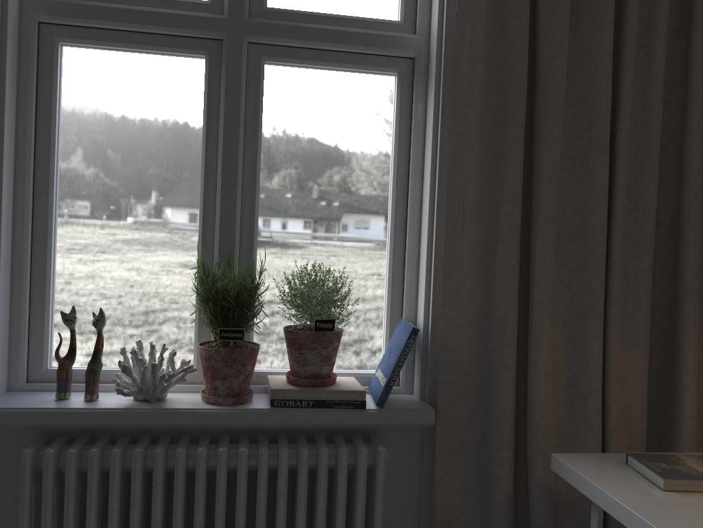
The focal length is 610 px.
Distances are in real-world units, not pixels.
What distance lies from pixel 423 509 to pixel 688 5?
1.51 meters

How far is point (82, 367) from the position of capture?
1.60 meters

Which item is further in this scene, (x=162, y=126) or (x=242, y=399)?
(x=162, y=126)

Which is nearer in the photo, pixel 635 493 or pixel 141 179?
pixel 635 493

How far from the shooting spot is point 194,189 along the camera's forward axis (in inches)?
64.2

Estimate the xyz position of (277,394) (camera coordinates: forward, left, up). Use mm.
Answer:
(1480, 179, -321)

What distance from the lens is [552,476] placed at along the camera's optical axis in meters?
1.49

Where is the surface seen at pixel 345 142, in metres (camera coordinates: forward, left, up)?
(1.69, 0.02, 0.33)

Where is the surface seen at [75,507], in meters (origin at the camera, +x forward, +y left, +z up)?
(1.38, 0.62, -0.55)

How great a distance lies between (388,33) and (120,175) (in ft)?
2.66

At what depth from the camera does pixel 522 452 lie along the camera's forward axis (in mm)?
1574

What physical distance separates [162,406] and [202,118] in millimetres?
750

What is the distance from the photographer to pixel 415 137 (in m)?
1.67

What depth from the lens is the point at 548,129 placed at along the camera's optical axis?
1.49 m

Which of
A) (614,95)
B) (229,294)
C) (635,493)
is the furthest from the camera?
(614,95)

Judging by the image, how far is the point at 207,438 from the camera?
1.49m

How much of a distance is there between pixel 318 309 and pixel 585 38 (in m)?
0.96

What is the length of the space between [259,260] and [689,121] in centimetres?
117

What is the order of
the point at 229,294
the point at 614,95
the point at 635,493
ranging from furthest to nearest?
the point at 614,95
the point at 229,294
the point at 635,493

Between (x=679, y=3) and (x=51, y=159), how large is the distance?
66.8 inches

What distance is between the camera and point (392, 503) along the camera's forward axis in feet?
5.31

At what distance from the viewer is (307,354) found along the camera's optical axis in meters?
1.51
